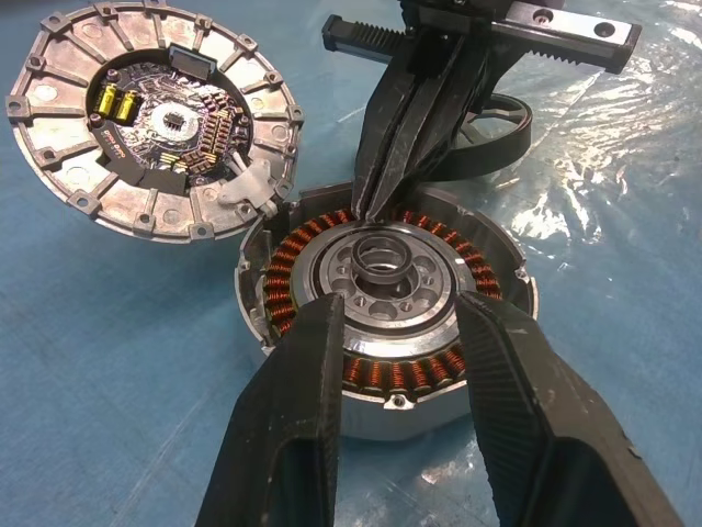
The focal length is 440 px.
the spot at pixel x=612, y=176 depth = 0.258 m.
the spot at pixel x=82, y=356 camera depth = 0.152 m.
the spot at pixel x=210, y=336 → the spot at pixel x=153, y=204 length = 0.052 m.
